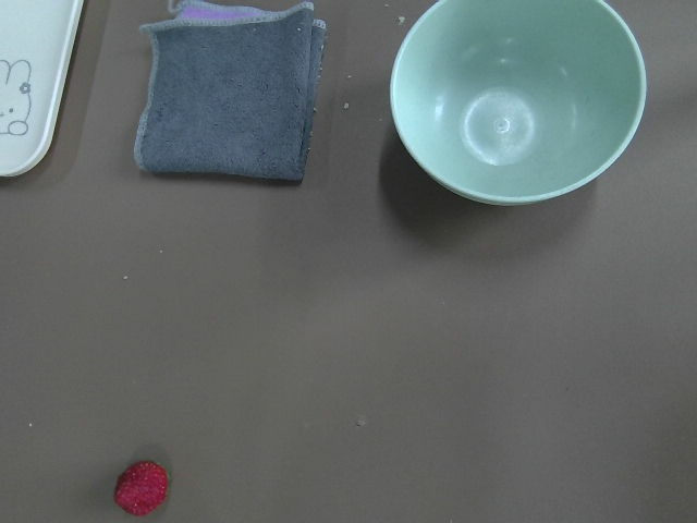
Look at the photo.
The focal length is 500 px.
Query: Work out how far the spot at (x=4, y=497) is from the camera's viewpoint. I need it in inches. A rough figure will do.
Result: 14
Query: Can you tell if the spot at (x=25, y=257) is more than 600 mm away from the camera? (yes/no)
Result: No
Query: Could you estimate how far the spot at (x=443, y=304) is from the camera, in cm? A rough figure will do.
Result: 32
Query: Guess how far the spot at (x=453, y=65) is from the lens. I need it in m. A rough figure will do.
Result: 0.32
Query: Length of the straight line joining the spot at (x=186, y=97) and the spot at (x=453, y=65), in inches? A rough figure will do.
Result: 7
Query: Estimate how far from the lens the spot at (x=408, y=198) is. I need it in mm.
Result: 333
